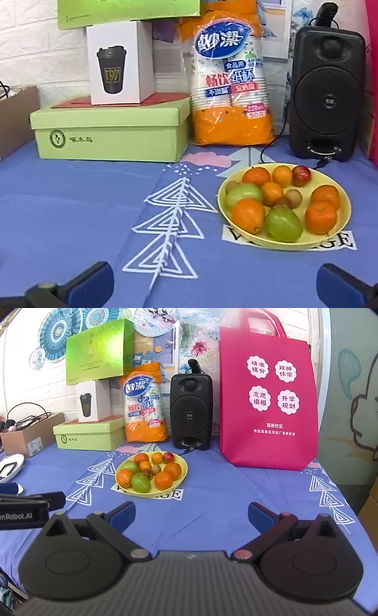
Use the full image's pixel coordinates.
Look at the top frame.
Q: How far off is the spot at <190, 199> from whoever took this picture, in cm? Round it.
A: about 44 centimeters
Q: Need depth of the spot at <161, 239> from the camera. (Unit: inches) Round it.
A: about 14 inches
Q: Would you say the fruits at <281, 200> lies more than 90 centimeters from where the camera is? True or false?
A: false
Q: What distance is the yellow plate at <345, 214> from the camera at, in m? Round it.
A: about 0.38 meters
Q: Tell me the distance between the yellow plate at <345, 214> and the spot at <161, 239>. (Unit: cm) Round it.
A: about 24 centimeters
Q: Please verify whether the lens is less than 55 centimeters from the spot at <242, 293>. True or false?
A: true
